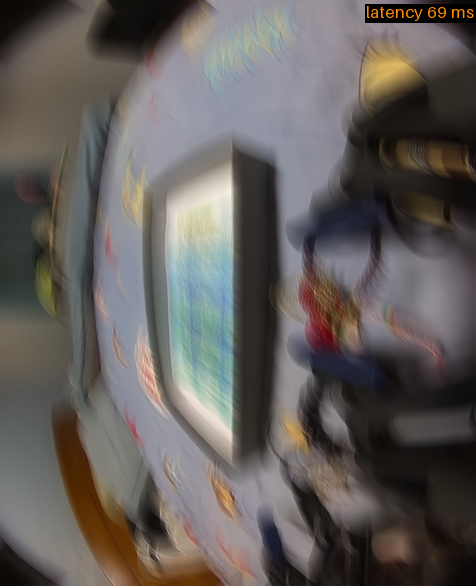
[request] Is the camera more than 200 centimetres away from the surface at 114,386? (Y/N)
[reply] N
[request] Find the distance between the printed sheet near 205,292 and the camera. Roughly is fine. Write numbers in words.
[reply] Twenty-four centimetres
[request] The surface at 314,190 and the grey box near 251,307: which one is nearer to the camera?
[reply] The surface at 314,190
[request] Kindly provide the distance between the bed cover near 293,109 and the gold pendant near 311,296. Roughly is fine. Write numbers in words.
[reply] Fourteen centimetres
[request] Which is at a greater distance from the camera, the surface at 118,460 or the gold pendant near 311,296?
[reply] The surface at 118,460
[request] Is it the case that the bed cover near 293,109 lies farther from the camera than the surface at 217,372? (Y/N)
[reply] N
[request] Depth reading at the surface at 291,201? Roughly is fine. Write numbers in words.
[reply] Fourteen centimetres
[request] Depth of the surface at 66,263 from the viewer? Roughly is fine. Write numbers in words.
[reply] One hundred seventy centimetres
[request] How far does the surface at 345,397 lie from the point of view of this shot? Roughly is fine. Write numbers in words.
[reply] Seven centimetres
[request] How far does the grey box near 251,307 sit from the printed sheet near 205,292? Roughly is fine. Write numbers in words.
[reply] Ten centimetres
